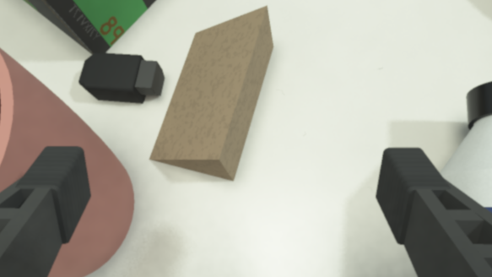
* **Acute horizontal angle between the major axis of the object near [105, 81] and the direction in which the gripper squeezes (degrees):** 8
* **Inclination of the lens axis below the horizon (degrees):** 69
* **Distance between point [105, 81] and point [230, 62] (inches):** 2.6
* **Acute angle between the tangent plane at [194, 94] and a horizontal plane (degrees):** 40
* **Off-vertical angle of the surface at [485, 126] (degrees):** 30
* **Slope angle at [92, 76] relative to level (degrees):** 1
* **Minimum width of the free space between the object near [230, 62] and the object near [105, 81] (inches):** 0.2
